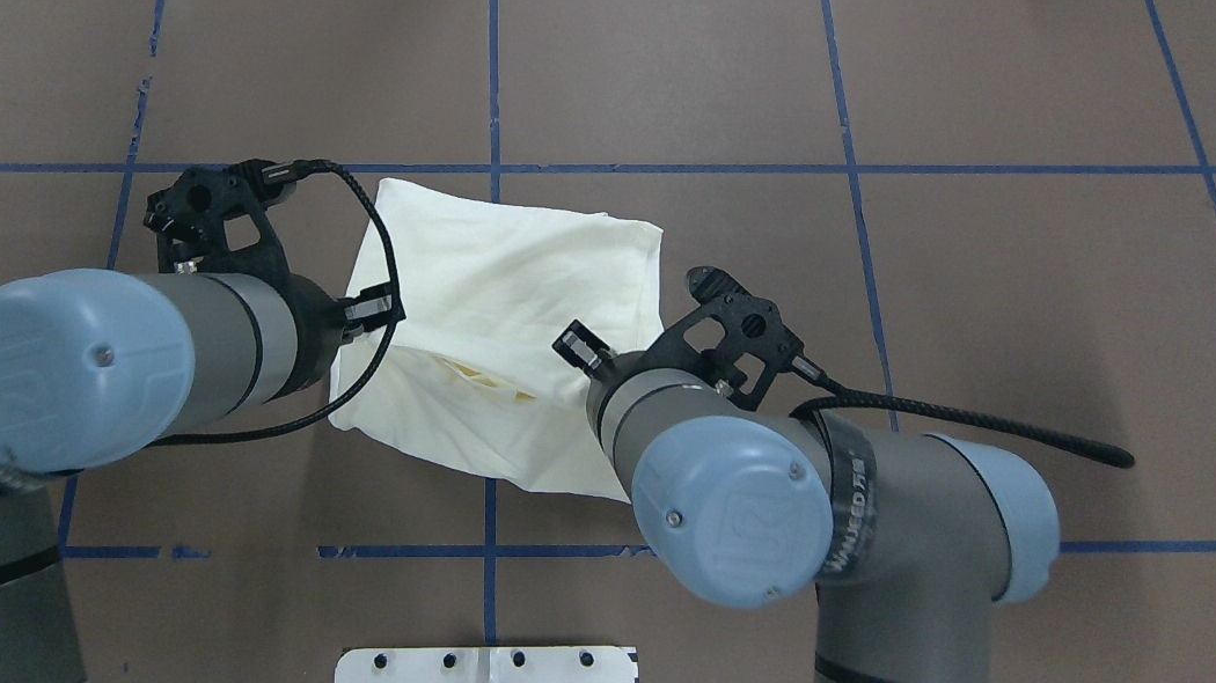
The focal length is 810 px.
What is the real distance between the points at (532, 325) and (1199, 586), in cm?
67.2
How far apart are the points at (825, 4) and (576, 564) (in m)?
0.71
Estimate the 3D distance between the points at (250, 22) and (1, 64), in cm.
28.5
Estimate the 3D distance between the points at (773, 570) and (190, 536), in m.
0.61
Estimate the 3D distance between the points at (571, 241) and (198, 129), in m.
0.44
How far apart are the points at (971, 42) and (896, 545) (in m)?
0.82
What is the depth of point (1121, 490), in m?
0.79
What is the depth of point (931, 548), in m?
0.36
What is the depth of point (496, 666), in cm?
70.9
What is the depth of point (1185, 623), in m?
0.74
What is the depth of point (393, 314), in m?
0.52
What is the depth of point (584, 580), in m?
0.75
